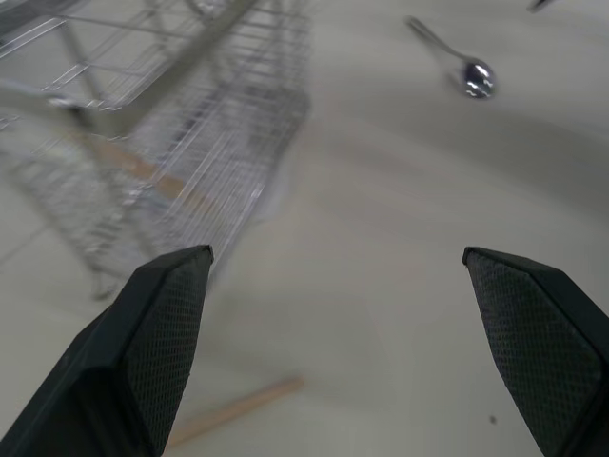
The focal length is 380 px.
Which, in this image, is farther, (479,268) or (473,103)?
(473,103)

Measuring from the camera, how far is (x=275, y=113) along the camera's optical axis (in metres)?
0.303

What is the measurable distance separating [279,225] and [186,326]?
0.578 ft

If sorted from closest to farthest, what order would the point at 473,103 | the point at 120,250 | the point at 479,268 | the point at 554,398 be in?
1. the point at 554,398
2. the point at 479,268
3. the point at 120,250
4. the point at 473,103

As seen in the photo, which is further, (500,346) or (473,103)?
(473,103)

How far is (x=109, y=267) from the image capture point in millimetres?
211

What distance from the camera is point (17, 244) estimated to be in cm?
23.6

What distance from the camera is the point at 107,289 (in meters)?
0.215

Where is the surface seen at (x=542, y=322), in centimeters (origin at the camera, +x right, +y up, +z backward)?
(4.4, -1.7, -6.9)

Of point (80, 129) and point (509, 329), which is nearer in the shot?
point (509, 329)

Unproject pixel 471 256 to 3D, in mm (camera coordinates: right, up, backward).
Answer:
(44, -7, -99)

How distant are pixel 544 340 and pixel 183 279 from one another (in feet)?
0.235

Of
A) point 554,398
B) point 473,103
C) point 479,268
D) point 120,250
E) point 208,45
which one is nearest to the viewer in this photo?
point 554,398

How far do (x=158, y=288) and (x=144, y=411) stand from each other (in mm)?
21

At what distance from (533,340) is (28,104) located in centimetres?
15.3

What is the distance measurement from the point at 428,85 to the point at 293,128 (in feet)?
0.473

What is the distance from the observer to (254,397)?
0.615ft

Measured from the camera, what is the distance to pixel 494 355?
8.9 cm

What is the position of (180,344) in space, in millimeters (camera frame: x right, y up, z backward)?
(-25, -23, -76)

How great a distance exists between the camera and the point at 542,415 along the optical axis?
0.069 meters

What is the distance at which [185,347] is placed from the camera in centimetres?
7.9

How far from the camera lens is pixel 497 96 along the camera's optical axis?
1.131 ft

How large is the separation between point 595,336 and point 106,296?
22.4cm
